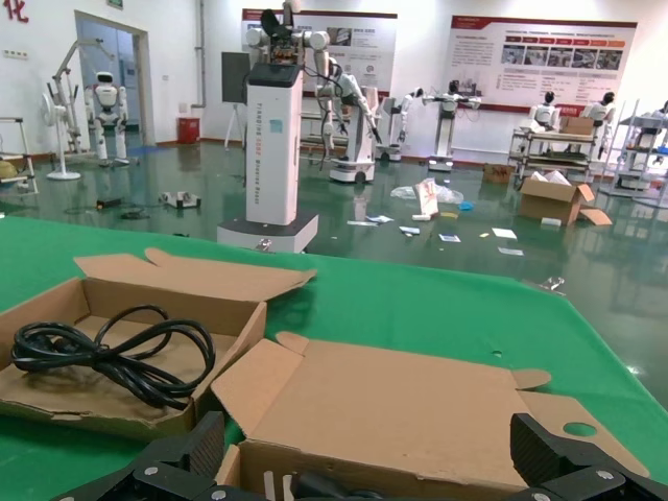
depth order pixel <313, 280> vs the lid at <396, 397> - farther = Pixel <313, 280>.
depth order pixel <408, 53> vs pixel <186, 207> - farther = Pixel <408, 53>.
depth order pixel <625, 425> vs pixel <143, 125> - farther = Pixel <143, 125>.
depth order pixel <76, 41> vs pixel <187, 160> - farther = Pixel <187, 160>.
